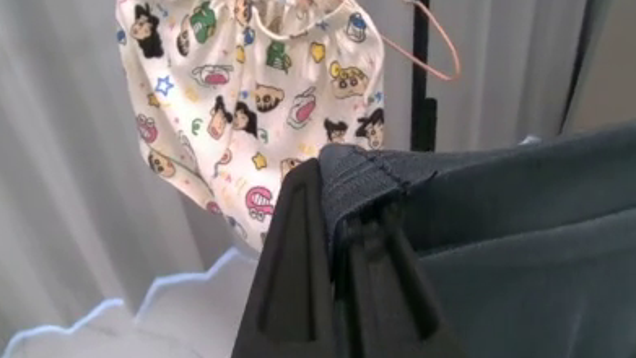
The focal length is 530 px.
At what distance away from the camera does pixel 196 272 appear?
1553 millimetres

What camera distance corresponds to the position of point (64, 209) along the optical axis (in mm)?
1278

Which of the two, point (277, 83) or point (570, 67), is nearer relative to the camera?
point (277, 83)

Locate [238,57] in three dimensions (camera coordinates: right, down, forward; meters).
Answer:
(-0.095, -0.142, 0.620)

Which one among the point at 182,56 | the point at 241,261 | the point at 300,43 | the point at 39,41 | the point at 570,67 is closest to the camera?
the point at 300,43

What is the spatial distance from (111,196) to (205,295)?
0.40 metres

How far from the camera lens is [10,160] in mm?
1155

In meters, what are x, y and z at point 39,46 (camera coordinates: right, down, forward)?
(-0.582, -0.278, 1.069)

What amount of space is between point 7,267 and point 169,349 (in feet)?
1.52

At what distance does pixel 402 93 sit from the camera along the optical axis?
158.0cm

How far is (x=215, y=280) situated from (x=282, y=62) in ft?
3.55

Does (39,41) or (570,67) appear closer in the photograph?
(39,41)

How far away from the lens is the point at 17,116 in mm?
1118

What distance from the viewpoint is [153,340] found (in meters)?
1.38

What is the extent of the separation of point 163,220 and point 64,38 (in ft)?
1.80

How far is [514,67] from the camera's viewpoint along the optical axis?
1752mm

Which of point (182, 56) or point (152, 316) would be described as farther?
point (152, 316)

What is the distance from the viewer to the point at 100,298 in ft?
4.79

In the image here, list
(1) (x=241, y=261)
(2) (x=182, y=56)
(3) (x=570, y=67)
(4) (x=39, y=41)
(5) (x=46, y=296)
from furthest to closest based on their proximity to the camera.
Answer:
(3) (x=570, y=67)
(1) (x=241, y=261)
(5) (x=46, y=296)
(4) (x=39, y=41)
(2) (x=182, y=56)

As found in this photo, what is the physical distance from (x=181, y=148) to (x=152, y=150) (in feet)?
0.20

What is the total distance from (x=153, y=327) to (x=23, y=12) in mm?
853

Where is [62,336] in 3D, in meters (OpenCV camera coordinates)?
(-0.709, 0.436, 1.407)

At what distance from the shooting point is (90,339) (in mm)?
1397
